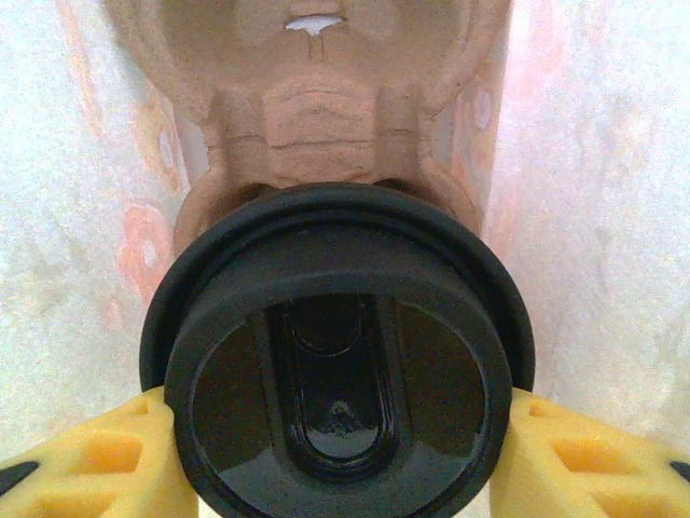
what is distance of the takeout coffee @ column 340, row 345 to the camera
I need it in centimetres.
8.6

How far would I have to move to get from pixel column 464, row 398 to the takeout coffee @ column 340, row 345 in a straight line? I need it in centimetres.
2.6

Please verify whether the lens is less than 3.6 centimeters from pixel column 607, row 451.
nope

